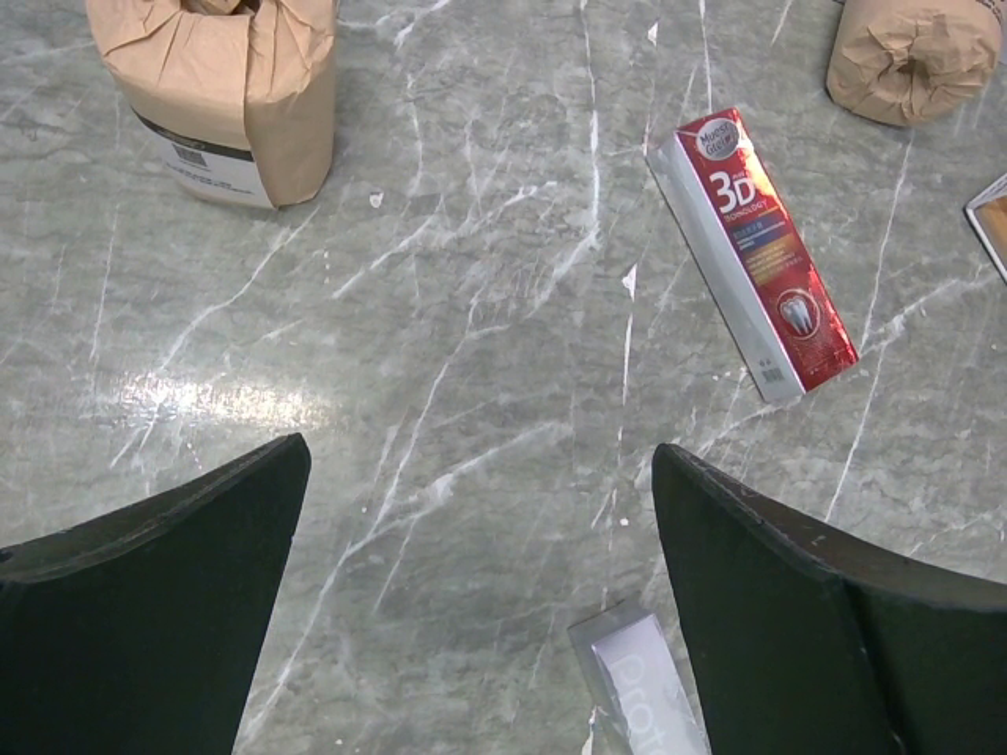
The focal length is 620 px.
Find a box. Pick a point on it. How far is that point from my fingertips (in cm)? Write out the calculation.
Where the fingertips would meet: pixel (476, 454), depth: about 14.9 cm
Box: pixel (749, 252), depth: about 40.8 cm
Forward = object depth - fingertip depth = 40.8 - 14.9 = 25.9 cm
Right of the fingertips: about 17.1 cm
Down from the fingertips: about -10.3 cm
Straight-line distance = sqrt(forward^2 + right^2 + down^2) = sqrt(25.9^2 + 17.1^2 + (-10.3)^2) = 32.7 cm
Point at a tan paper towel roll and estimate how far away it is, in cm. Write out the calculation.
Position in the image: (232, 90)
Edges: (129, 103), (334, 103)
Size in the image = 334 - 129 = 205 px
Actual size: about 8.9 cm
Depth = focal length * actual size / size in the image = 620 * 8.9 / 205 = 26.9 cm
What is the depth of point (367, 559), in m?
0.352
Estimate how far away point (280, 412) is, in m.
0.350
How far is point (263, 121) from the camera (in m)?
0.271
